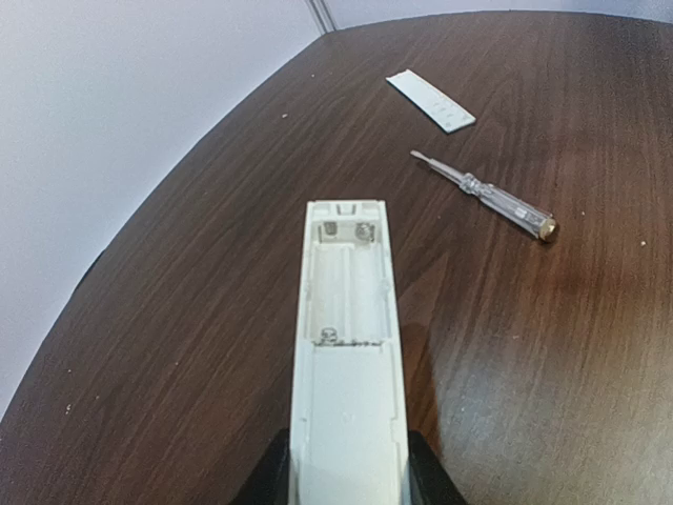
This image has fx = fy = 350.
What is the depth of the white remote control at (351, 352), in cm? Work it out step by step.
Actual size ≈ 2.9 cm
Edge pixels: (294, 352), (401, 352)
Size in pixels = 401 - 294 = 107 px
Depth = focal length · actual size / size in pixels = 350 · 2.9 / 107 = 9.5 cm
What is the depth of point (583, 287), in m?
0.156
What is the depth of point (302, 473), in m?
0.073
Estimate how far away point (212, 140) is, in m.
0.471
